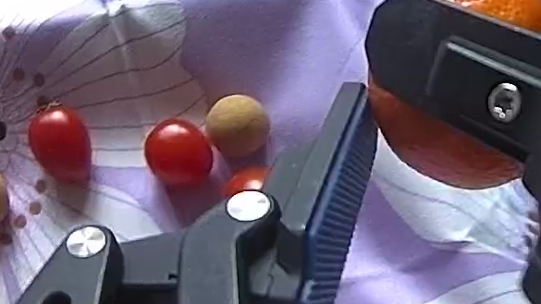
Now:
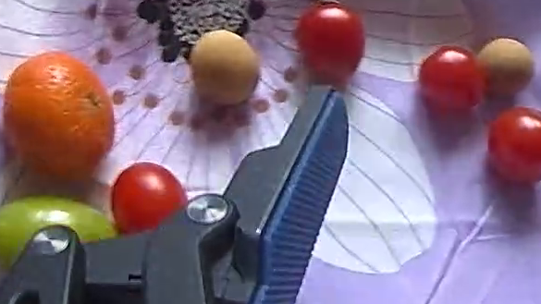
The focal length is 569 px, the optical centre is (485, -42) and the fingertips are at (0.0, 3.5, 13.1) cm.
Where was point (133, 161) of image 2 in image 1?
out of view
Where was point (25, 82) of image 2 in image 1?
out of view
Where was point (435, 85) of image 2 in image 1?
[160, 165]
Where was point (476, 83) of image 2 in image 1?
[205, 151]
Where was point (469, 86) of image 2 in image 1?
[194, 157]
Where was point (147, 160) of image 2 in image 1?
out of view
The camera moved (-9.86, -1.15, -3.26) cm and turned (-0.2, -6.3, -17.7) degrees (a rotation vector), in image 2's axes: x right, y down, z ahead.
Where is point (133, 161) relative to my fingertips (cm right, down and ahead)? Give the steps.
Match in image 1: out of view, so can't triangulate
Depth by eye ≈ 15.9 cm
Right of the camera ≈ -12.1 cm
Down from the camera ≈ 7.0 cm
Offset = (right, down, depth) - fingertips = (-12.1, 7.0, 15.9) - (0.0, 3.5, 13.1) = (-12.1, 3.5, 2.8) cm
Between the fingers? no
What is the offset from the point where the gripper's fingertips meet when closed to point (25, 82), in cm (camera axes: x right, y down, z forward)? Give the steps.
Match in image 1: out of view, so can't triangulate
Depth by eye ≈ 12.5 cm
Right of the camera ≈ -13.7 cm
Down from the camera ≈ 3.7 cm
Offset = (right, down, depth) - fingertips = (-13.7, 3.7, 12.5) - (0.0, 3.5, 13.1) = (-13.7, 0.2, -0.6) cm
Between the fingers? no
